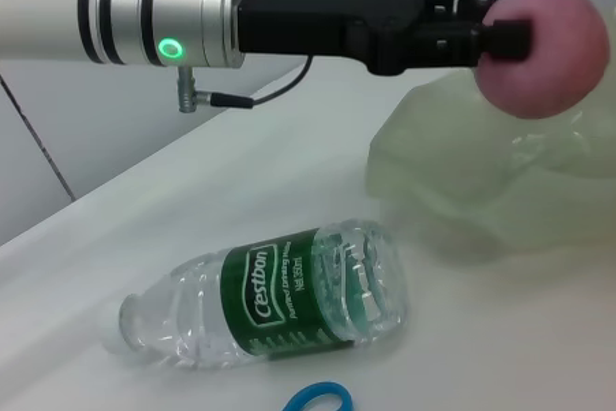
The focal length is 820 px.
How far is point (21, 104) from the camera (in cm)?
85.3
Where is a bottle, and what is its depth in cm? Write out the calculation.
Position in the image: (323, 287)
Edges: (240, 248), (263, 356)
Apparent size = sqrt((263 - 240)^2 + (356 - 248)^2) = 110 px
Physical size ≈ 5.8 cm
Depth = focal length * physical size / apparent size = 820 * 5.8 / 110 = 43.2 cm
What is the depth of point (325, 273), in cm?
40.4
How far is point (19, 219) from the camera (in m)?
0.868
